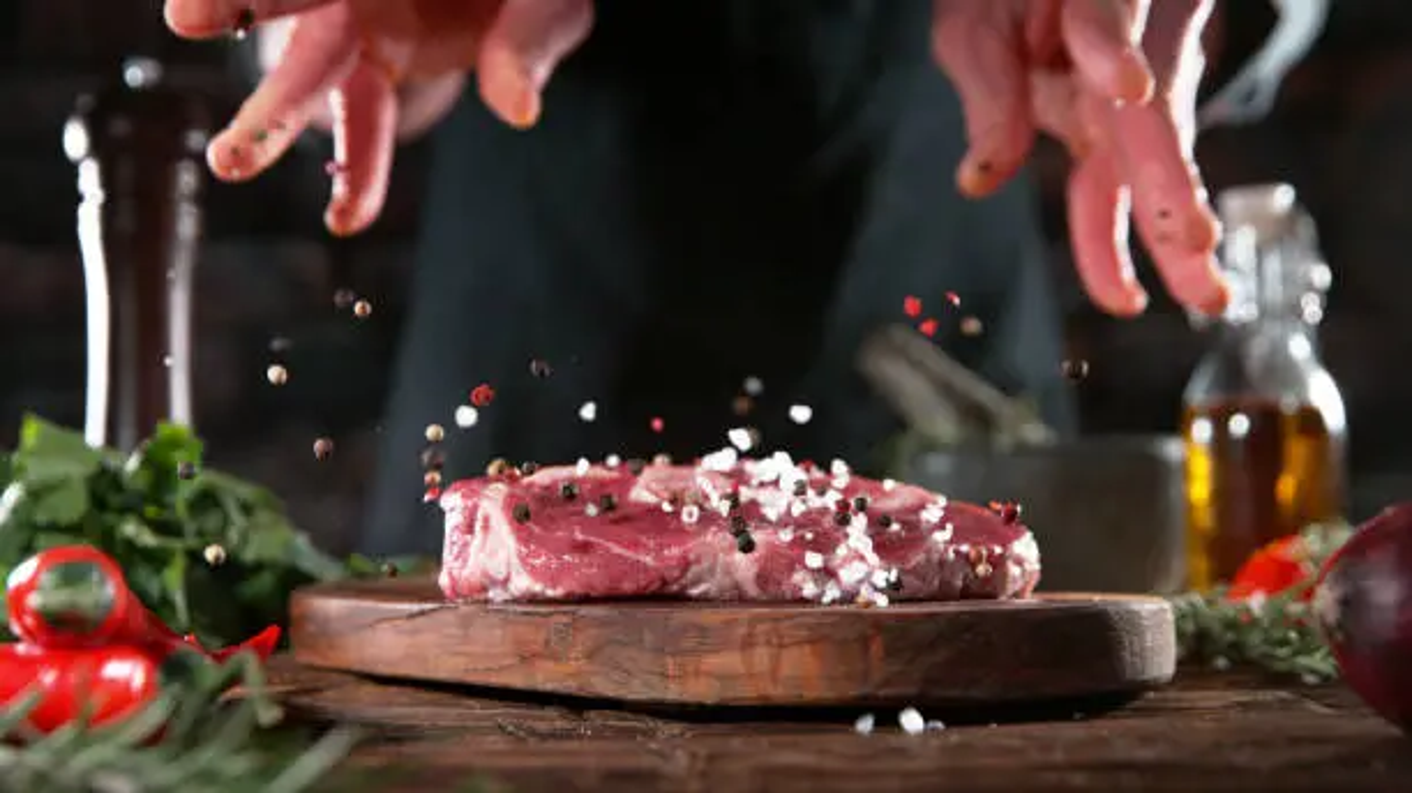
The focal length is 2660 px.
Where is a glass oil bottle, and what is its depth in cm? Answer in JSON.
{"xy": [1260, 393], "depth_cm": 113.8}
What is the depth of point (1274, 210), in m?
1.127
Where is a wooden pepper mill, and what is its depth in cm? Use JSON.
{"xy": [139, 247], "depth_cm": 102.5}
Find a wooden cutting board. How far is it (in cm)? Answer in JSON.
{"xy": [741, 648], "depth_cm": 76.8}
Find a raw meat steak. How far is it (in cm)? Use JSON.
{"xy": [723, 538], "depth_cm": 81.5}
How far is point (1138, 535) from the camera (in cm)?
107.9
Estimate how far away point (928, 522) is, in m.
0.831
